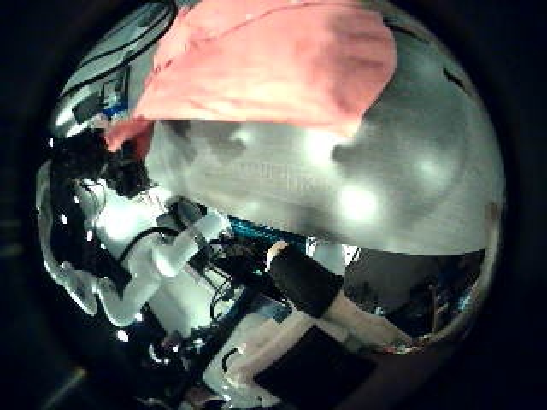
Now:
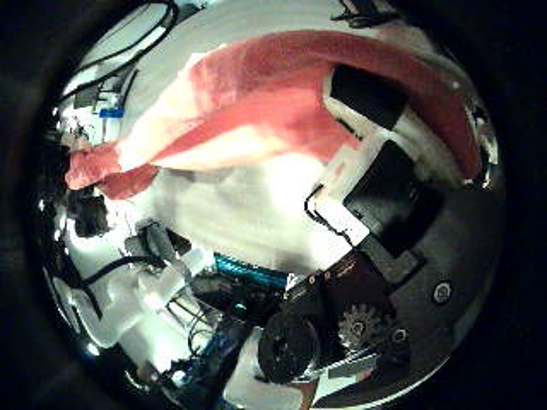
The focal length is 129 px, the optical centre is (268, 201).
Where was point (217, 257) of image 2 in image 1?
[233, 220]
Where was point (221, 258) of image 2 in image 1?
[237, 222]
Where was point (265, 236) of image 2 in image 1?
[265, 185]
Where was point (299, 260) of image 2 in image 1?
[312, 216]
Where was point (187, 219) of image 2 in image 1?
[191, 182]
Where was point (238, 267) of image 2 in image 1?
[254, 230]
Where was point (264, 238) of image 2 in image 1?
[264, 188]
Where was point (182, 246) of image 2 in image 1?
hidden
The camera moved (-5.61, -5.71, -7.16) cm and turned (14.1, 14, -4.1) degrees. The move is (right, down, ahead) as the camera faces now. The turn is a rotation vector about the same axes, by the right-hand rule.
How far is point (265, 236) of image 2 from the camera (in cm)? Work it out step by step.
Match in image 1: (265, 185)
Lens distortion: small
Without the rotation = (265, 185) rotated by (-14.1, -14, 4.1) degrees = (233, 216)
Shift in x = 233 − 265 = -32 px
Pixels from centre = 233 − 268 = -35 px
Depth = (focal length × move right − pixels from centre × move ahead) ÷ shift = (129 × (-5.61) − (-35) × (-7.16)) ÷ (-32) = (-723.69 − 250.6) ÷ (-32) = -974.29 ÷ (-32) = 30.4 cm
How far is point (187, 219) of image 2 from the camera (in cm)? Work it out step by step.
Match in image 1: (191, 182)
Lens distortion: too large to triangulate
Depth by eye ≈ 37.6 cm
